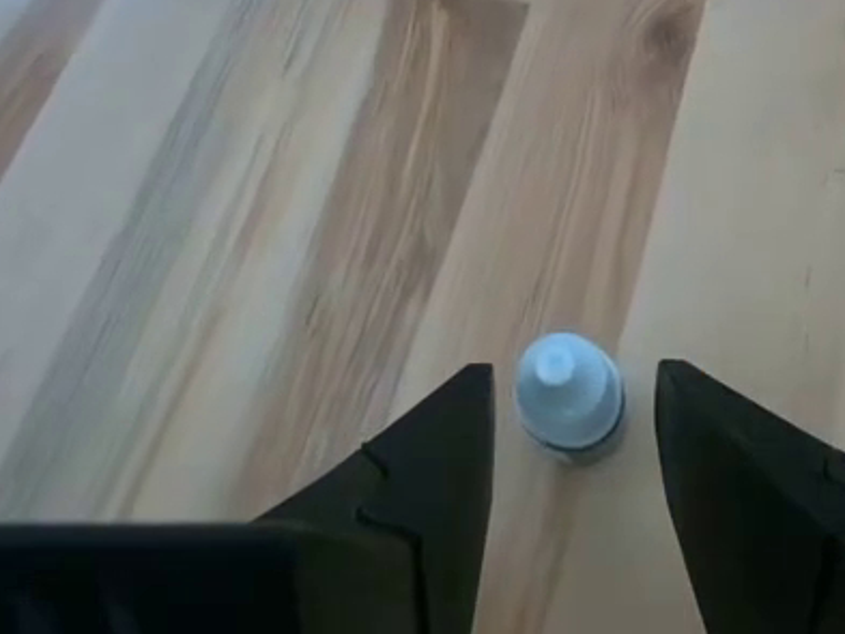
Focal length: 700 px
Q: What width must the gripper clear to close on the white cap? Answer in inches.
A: 0.8 inches.
